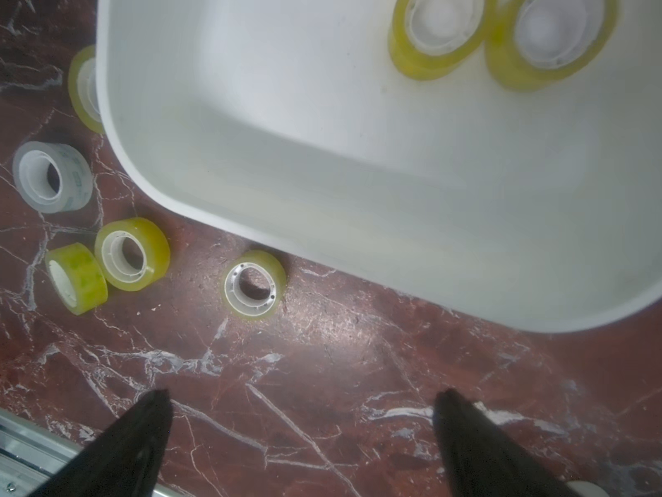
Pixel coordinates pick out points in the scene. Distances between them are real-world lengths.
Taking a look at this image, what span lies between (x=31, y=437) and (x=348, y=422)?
32.3cm

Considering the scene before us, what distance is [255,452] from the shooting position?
236mm

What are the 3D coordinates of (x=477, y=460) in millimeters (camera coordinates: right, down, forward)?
(38, 53, 80)

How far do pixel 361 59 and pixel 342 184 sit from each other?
6.6 cm

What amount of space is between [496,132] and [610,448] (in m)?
0.211

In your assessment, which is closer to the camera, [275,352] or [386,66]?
[386,66]

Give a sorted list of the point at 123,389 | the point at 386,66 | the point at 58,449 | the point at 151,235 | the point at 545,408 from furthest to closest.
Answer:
the point at 58,449
the point at 123,389
the point at 545,408
the point at 151,235
the point at 386,66

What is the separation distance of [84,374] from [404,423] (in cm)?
27.8

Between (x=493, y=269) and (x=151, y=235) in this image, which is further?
(x=151, y=235)

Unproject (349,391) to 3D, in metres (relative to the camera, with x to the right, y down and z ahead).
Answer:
(0.013, 0.100, 0.215)

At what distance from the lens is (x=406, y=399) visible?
21.3cm

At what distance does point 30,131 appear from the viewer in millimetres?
184

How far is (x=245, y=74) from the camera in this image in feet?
0.536

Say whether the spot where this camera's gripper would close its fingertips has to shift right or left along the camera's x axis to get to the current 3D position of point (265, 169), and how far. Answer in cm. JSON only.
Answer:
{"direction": "left", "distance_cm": 3.2}

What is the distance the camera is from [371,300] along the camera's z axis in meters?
0.197

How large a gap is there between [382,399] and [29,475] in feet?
1.241

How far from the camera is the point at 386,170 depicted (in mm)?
173

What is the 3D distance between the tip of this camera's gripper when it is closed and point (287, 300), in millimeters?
109

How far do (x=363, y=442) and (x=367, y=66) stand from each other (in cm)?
24.5

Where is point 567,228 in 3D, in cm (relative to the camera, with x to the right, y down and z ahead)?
(12.4, -1.0, 16.3)

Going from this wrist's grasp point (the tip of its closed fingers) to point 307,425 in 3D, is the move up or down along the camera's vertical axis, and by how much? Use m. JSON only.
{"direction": "down", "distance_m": 0.082}

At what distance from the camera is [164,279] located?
0.670 ft

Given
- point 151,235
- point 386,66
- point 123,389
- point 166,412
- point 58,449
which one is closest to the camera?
point 166,412

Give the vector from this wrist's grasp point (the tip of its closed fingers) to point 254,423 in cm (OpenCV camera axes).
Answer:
(-5.4, 8.7, 13.3)

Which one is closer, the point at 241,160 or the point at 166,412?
the point at 166,412

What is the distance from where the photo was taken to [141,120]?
0.424 ft

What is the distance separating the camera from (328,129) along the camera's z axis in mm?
169
